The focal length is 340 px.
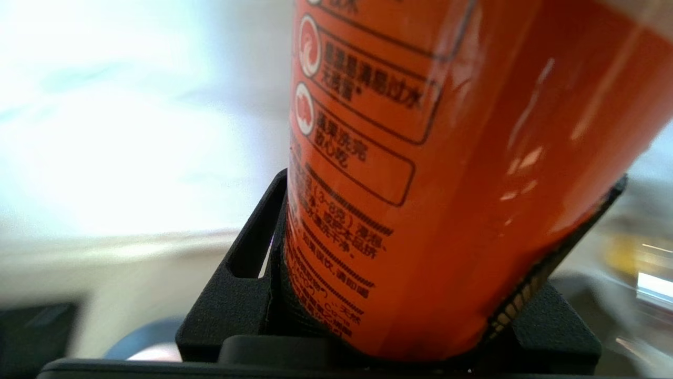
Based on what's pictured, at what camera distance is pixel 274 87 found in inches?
12.81

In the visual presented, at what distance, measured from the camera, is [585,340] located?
0.227 ft

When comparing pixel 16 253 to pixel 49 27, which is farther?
pixel 16 253

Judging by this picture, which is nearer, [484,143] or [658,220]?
[484,143]

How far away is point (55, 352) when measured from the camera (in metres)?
0.45

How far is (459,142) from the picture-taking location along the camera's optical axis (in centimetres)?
4.6

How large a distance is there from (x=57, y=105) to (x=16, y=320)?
0.36m

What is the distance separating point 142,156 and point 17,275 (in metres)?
0.35

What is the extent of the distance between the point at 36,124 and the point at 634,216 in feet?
2.88

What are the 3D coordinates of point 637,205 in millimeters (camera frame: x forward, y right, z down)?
(610, 541, 22)

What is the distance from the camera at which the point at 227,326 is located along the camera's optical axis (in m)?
0.07

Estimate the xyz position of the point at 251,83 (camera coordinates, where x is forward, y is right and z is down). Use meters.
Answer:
(0.319, -0.080, -0.103)

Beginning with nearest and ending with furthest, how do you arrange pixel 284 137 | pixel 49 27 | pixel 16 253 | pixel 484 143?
pixel 484 143
pixel 49 27
pixel 284 137
pixel 16 253

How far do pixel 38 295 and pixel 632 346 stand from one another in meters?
0.90

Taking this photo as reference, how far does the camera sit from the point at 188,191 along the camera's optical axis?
0.43m

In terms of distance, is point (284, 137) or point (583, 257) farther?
point (583, 257)

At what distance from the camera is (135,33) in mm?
268

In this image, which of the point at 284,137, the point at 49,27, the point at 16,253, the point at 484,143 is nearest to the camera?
the point at 484,143

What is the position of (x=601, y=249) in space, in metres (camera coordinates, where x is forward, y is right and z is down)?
(0.587, 0.459, 0.098)

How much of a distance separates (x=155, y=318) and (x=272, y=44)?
420mm

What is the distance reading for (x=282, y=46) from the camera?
0.29 meters

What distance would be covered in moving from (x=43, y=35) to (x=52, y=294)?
1.350 ft

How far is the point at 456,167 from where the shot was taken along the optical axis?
4.7cm
